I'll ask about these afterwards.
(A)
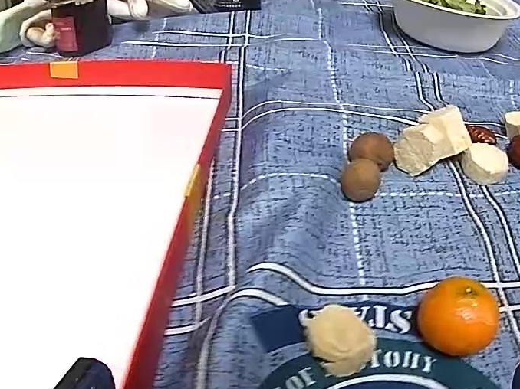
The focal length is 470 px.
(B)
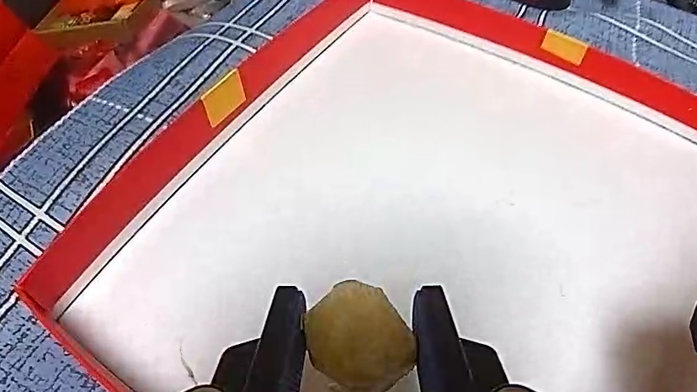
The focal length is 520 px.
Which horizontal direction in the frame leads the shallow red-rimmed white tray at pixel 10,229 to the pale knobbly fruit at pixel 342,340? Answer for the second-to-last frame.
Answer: right
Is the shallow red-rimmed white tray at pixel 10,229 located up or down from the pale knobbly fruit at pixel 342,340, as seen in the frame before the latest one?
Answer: up
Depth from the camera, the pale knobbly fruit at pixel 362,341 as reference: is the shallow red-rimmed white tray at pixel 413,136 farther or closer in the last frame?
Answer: farther
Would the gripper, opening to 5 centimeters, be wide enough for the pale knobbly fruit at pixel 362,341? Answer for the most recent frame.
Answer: Yes.
